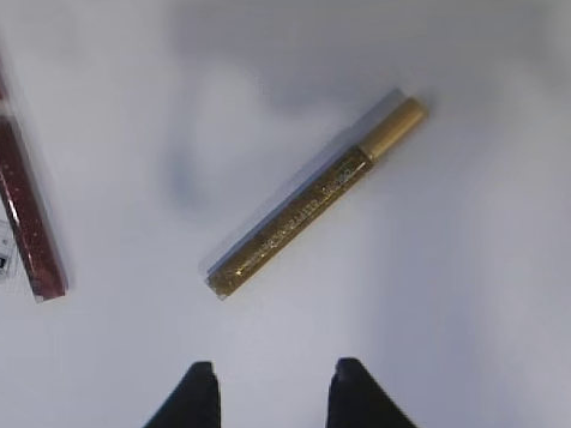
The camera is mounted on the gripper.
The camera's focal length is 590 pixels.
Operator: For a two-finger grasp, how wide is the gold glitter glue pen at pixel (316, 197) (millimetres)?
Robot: 14 mm
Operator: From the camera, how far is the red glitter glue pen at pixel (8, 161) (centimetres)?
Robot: 28 cm
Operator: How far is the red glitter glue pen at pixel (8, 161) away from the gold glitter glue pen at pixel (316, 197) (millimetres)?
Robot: 147 mm
